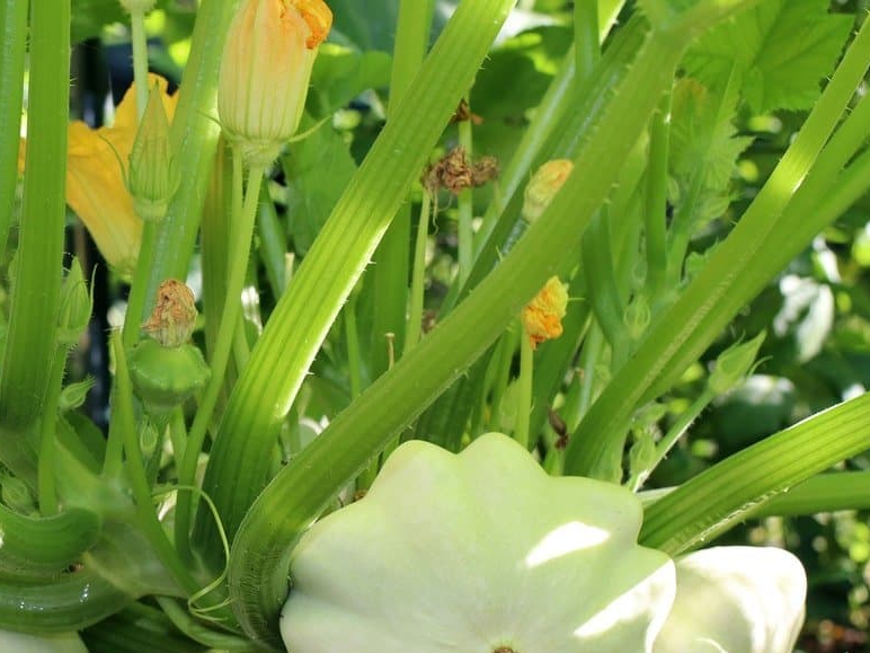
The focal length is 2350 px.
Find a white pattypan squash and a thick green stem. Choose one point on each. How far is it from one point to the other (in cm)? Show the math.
White pattypan squash: pixel (473, 635), depth ≈ 100.7 cm
Thick green stem: pixel (441, 350), depth ≈ 93.3 cm
Offset in the image plane ≈ 12.0 cm
Depth offset = 100.7 − 93.3 = 7.4 cm
Total distance = √(offset in the image plane² + depth offset²) = √(12.0² + 7.4²) = 14.1 cm
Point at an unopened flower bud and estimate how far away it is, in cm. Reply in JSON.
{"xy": [151, 164], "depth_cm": 101.2}
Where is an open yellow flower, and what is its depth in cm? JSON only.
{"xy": [108, 177], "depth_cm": 110.5}
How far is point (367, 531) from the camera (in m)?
1.012
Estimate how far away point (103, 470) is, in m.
1.074
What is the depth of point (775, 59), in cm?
113.9
